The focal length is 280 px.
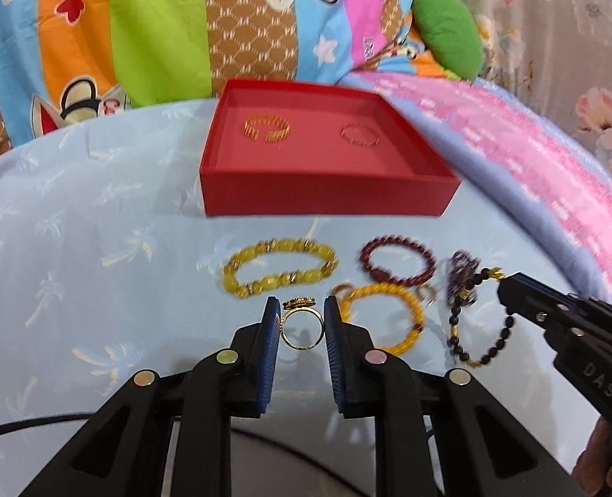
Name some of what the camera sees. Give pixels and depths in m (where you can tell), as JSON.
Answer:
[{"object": "yellow bead bracelet", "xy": [280, 273]}, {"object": "black cable", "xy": [21, 427]}, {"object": "red box", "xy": [327, 196], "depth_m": 0.229}, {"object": "green cushion", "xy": [449, 30], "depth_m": 0.551}, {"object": "orange bead bracelet", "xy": [384, 315]}, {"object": "dark red bead bracelet", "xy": [397, 262]}]

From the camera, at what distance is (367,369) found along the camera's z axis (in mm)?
74

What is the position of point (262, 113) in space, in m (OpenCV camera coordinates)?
(-0.064, -0.197, 0.368)

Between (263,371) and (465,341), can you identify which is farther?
(465,341)

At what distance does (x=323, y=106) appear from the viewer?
39.2 centimetres

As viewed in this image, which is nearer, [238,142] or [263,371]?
[263,371]

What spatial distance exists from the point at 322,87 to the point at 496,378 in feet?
1.384

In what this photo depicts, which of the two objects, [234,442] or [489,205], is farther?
[489,205]

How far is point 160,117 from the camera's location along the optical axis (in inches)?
12.41

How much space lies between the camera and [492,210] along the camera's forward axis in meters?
0.305

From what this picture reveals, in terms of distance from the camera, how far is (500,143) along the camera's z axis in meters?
0.381

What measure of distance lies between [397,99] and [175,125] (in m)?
0.357

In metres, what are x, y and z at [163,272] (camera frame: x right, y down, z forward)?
(-0.107, 0.019, 0.190)

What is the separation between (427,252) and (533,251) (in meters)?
0.183

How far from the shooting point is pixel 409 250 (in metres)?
0.239

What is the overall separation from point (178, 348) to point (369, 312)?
134 mm

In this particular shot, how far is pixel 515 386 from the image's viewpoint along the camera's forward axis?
15.9 cm

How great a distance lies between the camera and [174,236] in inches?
8.36
